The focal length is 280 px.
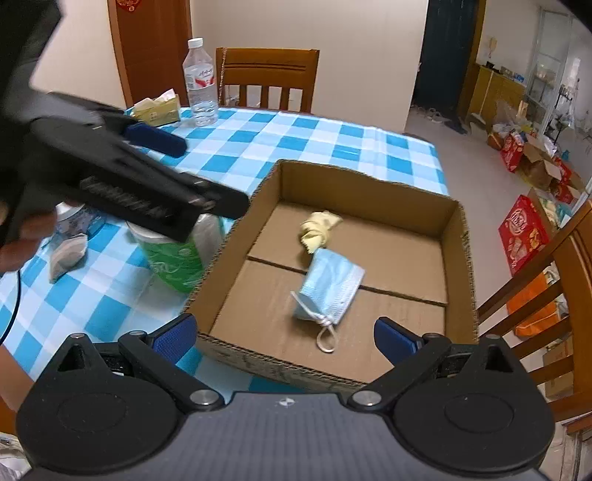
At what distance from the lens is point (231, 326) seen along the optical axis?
278mm

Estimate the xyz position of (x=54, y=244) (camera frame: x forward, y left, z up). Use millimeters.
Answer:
(362, 415, 17)

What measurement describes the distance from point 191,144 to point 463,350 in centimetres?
61.1

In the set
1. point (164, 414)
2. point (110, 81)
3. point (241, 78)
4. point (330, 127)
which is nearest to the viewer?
point (164, 414)

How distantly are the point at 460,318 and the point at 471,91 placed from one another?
12.555ft

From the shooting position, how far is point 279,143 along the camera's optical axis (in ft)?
1.79

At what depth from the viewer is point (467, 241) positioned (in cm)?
27.0

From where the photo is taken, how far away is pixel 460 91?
9.075 feet

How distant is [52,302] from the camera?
0.29 m

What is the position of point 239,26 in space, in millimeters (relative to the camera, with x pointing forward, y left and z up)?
(1579, 370, 1786)

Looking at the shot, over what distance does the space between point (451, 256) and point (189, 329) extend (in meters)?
0.32

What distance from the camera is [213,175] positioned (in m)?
0.47

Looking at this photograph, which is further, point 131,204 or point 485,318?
point 485,318

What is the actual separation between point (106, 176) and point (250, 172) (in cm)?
40.2

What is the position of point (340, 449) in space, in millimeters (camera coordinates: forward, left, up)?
(41, -10, -36)

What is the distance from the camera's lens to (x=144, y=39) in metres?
1.46

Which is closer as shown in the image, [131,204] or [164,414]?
[164,414]

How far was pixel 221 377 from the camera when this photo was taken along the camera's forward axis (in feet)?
0.83

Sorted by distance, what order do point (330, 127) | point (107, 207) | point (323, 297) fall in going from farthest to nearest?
point (330, 127), point (323, 297), point (107, 207)

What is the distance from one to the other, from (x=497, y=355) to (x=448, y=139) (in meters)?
3.08

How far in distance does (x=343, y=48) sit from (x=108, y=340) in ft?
7.09

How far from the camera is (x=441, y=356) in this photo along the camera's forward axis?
0.07 metres

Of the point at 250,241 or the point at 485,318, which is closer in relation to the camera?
the point at 250,241
